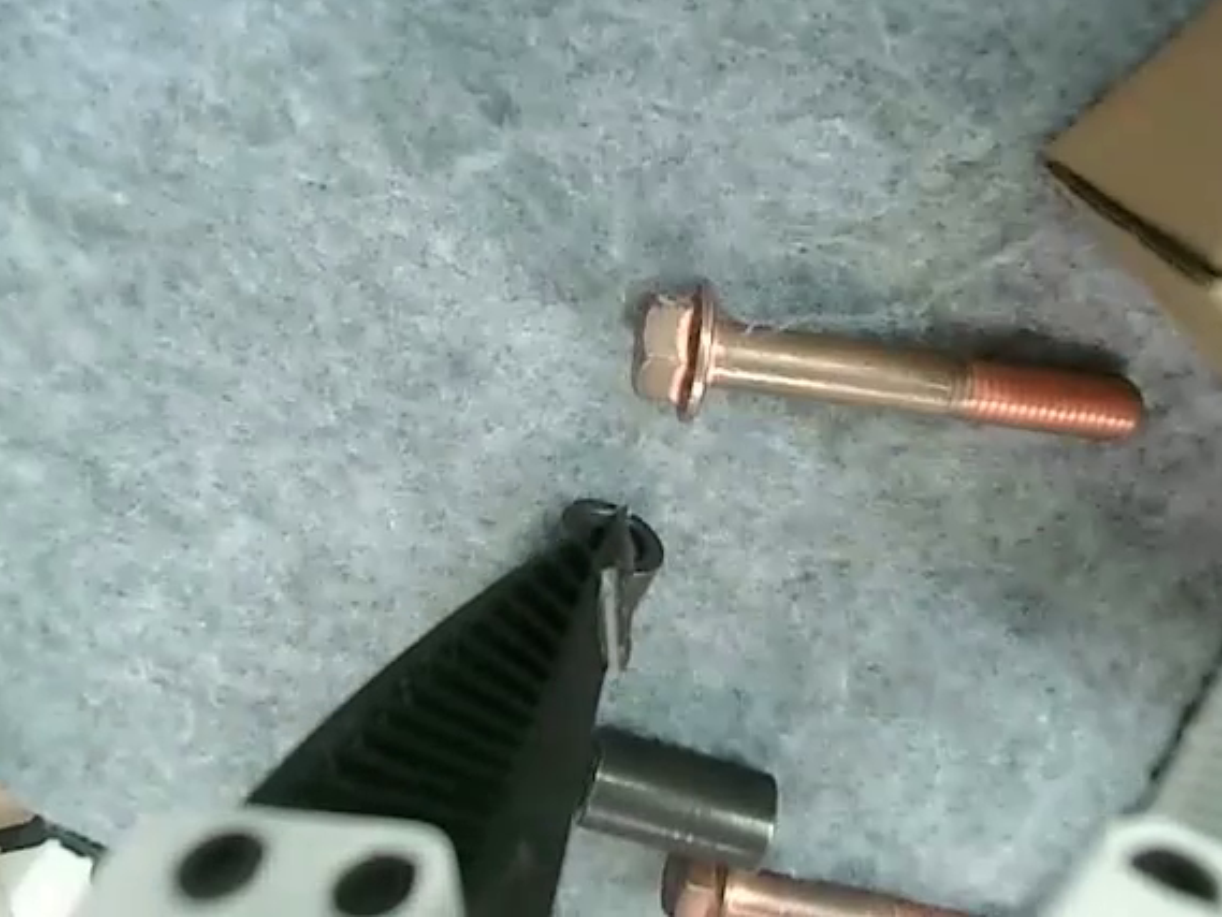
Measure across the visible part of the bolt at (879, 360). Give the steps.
Physical size ~ 7.1 cm
Edge pixels: (635, 349), (1100, 371)
Apparent size = sqrt((1100 - 635)**2 + (371 - 349)**2) = 466 px
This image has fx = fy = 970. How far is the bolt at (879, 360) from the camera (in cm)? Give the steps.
Depth = focal length * physical size / apparent size = 970 * 7.1 / 466 = 14.8 cm
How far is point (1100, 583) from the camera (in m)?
0.164
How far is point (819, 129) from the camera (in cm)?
13.5
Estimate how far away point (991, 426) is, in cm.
15.3
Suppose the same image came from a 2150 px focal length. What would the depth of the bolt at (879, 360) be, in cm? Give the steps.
Depth = focal length * physical size / apparent size = 2150 * 7.1 / 466 = 32.8 cm
